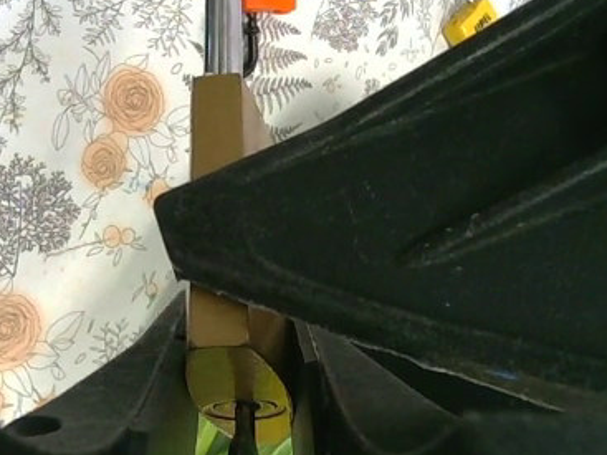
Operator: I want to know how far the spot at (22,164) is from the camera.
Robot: Approximately 330 millimeters.
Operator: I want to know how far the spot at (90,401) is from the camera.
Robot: Approximately 83 millimeters.
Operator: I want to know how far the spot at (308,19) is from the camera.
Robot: Approximately 456 millimeters.
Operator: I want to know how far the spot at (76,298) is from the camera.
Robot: Approximately 355 millimeters.
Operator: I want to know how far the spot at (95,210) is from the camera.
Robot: Approximately 359 millimeters.
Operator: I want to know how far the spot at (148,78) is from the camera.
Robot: Approximately 376 millimeters.
